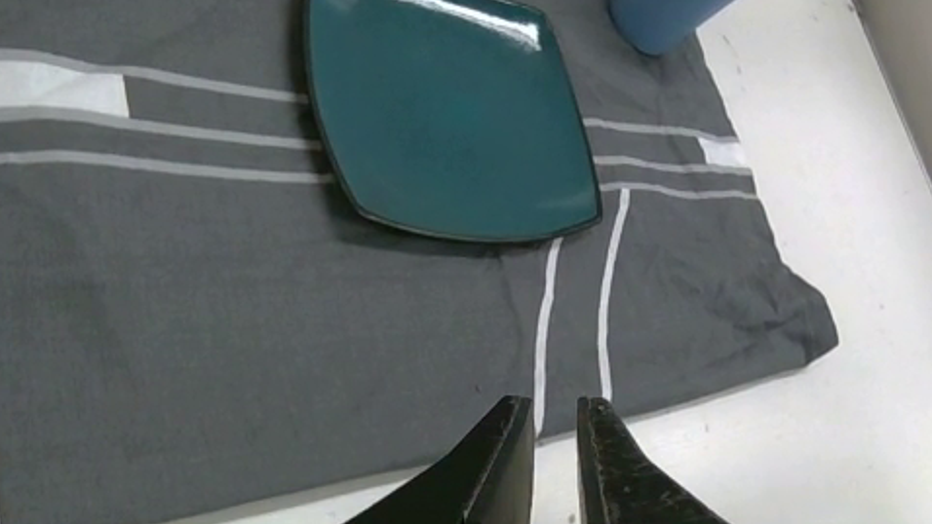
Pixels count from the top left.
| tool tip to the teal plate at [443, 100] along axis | 0.32 meters. |
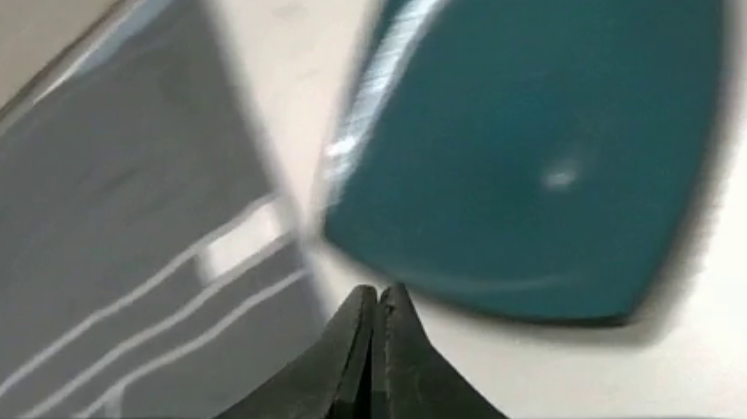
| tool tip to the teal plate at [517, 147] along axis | 0.14 meters. |
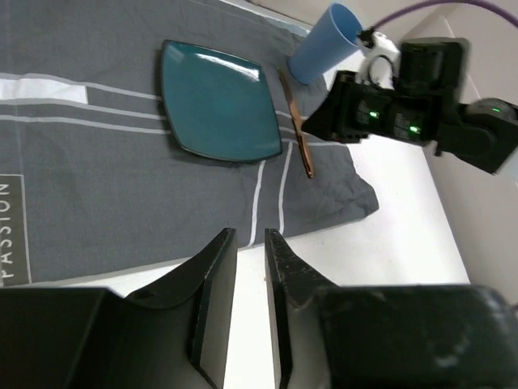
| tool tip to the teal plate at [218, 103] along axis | 0.31 meters. |
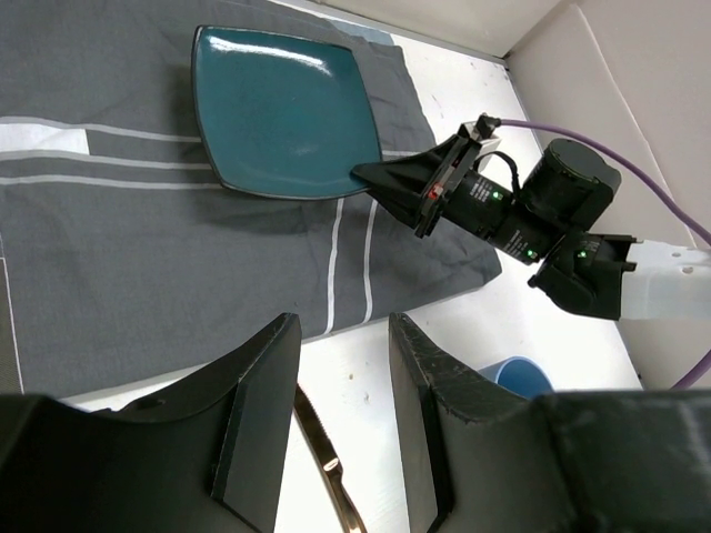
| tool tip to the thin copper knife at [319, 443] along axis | 0.04 meters. |
